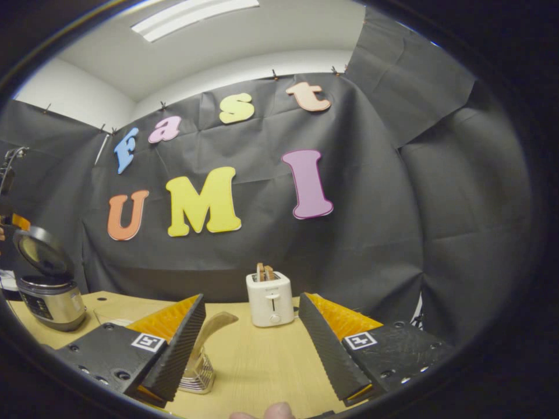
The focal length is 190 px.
Range to the spot at pixel (x=213, y=260)? Answer: 27.3 inches
Between the toaster at pixel (x=271, y=298) and the spot at pixel (x=199, y=212), how far is it? Answer: 20.1 inches
How far away from the viewer does the toaster at pixel (x=271, y=298) sit? Answer: 17.6 inches
